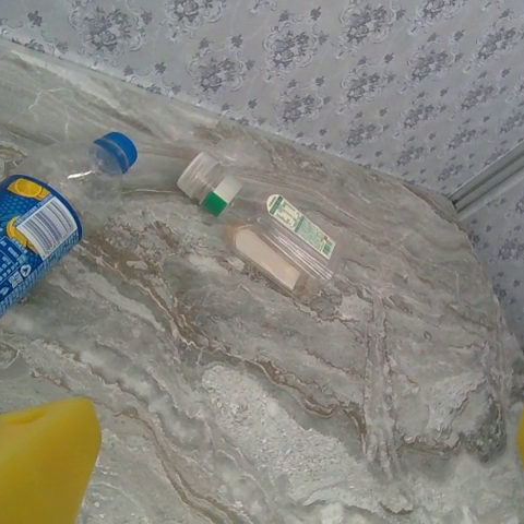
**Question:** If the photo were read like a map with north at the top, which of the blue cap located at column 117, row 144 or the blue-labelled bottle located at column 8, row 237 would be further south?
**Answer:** the blue-labelled bottle

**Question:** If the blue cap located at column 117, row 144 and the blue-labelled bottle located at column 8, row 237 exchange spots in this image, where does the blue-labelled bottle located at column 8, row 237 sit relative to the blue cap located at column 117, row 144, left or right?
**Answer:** right

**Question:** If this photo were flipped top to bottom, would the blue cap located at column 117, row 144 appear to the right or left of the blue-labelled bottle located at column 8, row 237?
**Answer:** right

